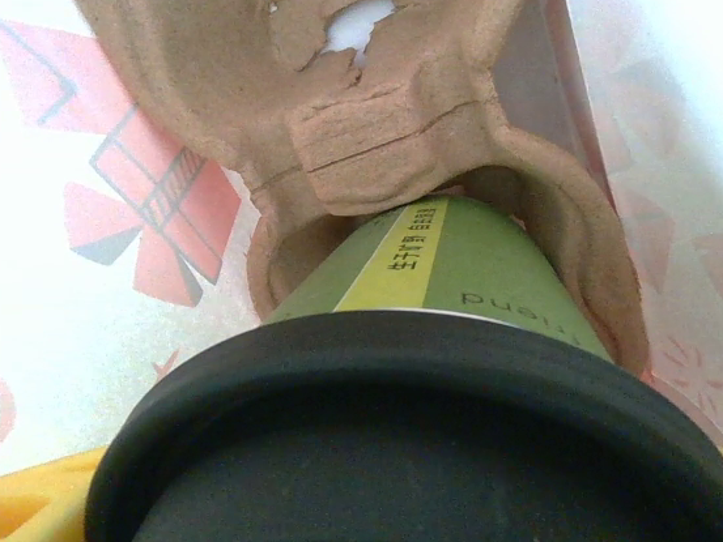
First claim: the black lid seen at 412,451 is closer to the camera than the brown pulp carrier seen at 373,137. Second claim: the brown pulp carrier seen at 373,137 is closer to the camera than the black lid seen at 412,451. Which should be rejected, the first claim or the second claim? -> the second claim
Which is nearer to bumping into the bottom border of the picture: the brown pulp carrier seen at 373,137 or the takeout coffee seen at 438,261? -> the takeout coffee
